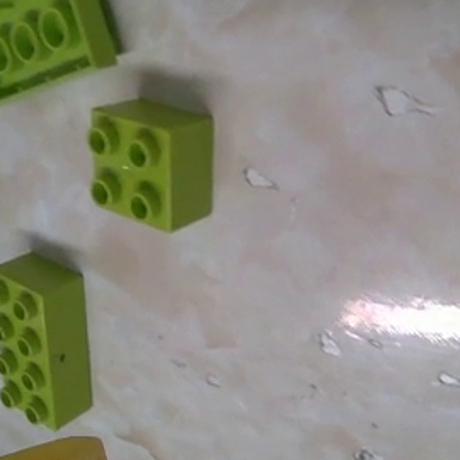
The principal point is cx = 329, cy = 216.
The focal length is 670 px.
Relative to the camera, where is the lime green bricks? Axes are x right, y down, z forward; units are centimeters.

-5.0, -1.5, 18.7

